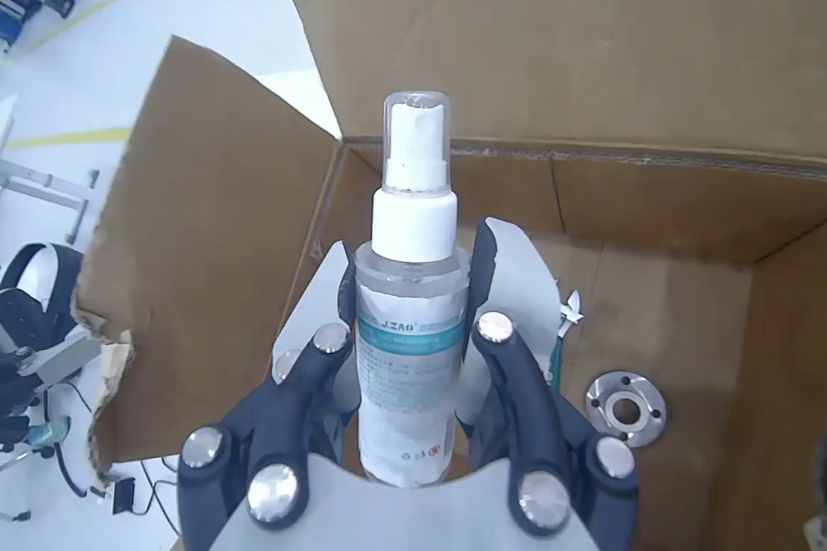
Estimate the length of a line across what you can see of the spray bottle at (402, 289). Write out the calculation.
True size ~ 3.3 cm
Endpoints: (357, 289), (467, 289)
Apparent size = 467 - 357 = 110 px
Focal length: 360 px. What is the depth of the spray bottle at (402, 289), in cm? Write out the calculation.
Depth = focal length * true size / apparent size = 360 * 3.3 / 110 = 10.8 cm
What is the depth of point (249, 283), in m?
0.225
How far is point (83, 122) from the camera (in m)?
2.383
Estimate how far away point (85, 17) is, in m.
2.928
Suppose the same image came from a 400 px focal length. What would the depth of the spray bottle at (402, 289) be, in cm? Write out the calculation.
Depth = focal length * true size / apparent size = 400 * 3.3 / 110 = 12.0 cm
